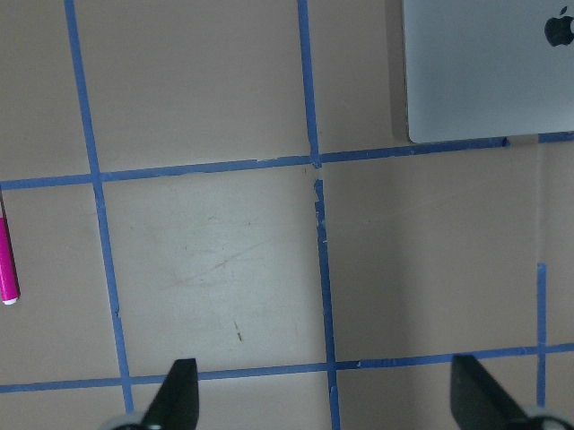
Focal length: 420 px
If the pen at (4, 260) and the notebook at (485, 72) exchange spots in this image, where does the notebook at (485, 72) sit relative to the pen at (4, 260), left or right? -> Left.
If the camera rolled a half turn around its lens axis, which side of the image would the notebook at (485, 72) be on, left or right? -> Left.
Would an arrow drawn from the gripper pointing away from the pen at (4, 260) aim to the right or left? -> Right.
